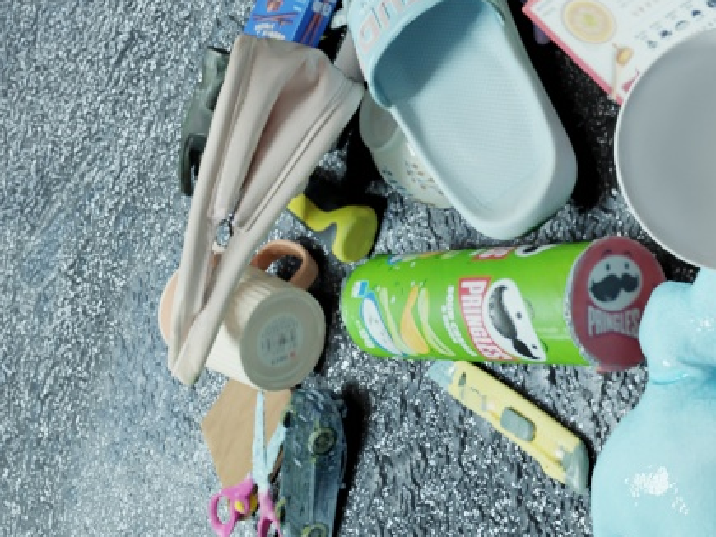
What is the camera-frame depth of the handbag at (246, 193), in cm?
101.8
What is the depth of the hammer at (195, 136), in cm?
120.3
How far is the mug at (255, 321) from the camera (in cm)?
112.9
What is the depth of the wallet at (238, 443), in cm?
116.1
